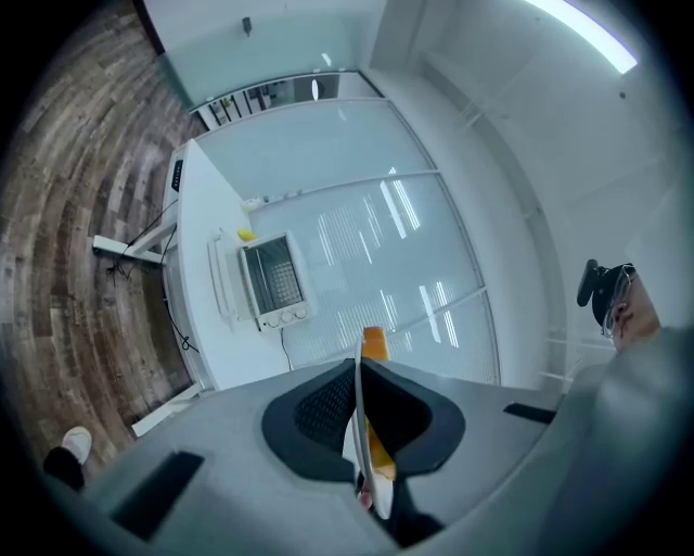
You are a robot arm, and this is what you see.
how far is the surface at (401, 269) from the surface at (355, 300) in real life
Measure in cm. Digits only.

37.4

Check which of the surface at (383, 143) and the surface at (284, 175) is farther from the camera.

surface at (383, 143)

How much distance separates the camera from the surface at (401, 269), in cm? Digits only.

106.9

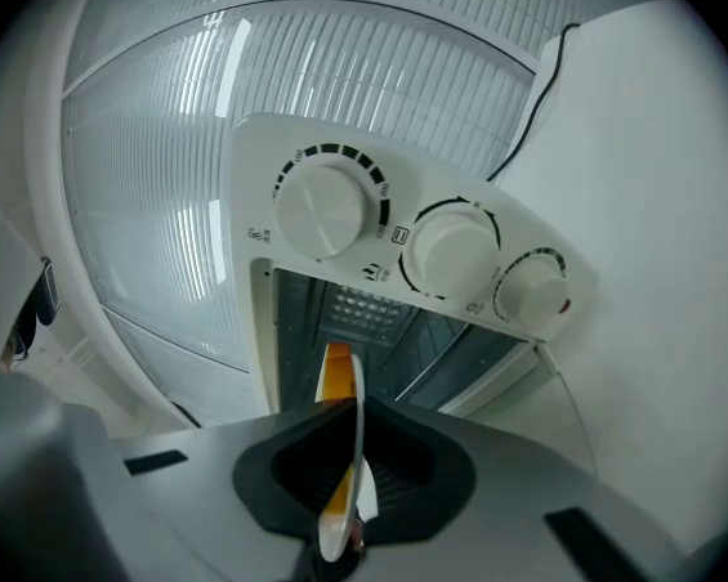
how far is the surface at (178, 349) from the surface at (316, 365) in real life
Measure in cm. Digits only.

77.1

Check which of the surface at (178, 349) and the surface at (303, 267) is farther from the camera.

surface at (178, 349)

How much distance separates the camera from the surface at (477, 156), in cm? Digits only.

29.9

